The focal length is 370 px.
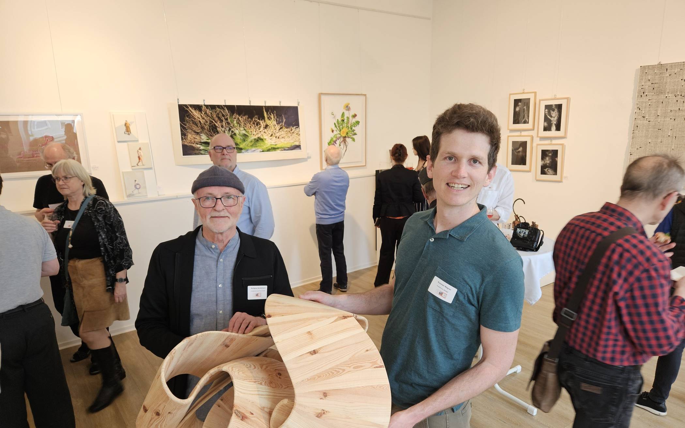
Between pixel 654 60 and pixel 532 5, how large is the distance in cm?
151

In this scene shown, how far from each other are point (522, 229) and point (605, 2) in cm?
302

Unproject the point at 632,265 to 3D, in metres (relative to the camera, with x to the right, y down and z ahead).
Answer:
(1.05, 0.19, 1.33)

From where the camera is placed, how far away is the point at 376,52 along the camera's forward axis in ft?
16.8

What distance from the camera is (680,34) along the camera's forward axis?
3430 mm

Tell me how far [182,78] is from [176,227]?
1.57 metres

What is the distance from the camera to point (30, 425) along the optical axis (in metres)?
2.50

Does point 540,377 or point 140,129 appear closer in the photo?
point 540,377

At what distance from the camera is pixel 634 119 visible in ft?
12.3

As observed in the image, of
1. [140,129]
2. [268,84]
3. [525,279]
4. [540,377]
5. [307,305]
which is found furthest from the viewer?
[268,84]

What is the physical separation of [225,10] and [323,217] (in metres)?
2.50

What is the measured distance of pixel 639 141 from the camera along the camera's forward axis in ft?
12.2

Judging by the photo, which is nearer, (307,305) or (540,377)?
(307,305)

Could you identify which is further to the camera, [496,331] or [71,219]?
[71,219]

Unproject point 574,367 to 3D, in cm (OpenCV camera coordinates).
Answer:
(98, 65, 154)

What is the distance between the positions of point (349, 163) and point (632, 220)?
386 centimetres

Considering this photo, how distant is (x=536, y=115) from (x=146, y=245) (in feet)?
15.5

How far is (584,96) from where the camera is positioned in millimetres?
4102

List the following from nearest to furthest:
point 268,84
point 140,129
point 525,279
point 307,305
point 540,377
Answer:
point 307,305
point 540,377
point 525,279
point 140,129
point 268,84

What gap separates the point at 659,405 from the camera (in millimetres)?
2420

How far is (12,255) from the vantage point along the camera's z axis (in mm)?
1765

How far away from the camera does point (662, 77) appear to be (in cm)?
354

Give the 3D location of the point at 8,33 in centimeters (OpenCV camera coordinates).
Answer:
(-279, -151, 306)
